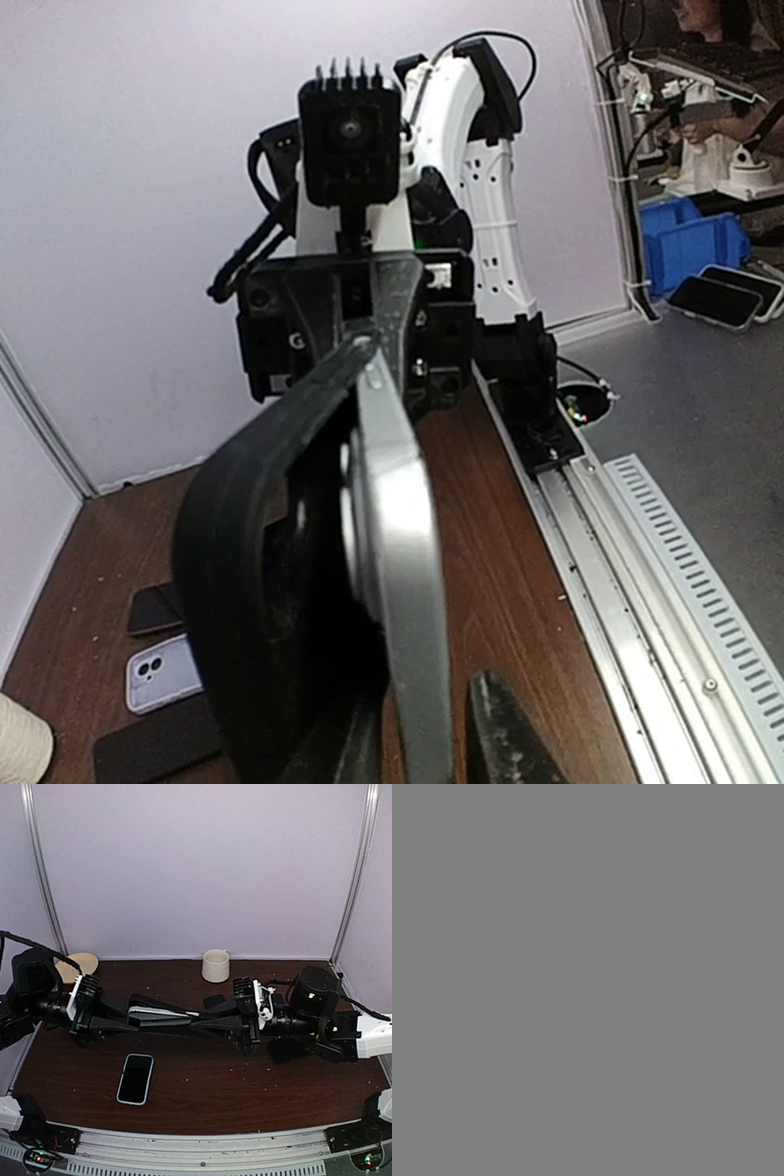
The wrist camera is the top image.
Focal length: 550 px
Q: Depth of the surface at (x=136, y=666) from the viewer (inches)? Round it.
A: Somewhere near 20 inches.
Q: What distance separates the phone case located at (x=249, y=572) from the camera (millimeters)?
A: Roughly 59 millimeters.
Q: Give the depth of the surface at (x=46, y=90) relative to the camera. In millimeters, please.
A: Estimated at 603 millimeters.
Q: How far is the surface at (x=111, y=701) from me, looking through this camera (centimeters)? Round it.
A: Looks like 47 centimeters.
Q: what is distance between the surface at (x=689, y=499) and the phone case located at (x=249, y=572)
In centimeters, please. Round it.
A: roughly 52 centimeters
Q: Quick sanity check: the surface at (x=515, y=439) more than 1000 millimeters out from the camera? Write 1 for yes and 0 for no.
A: 0
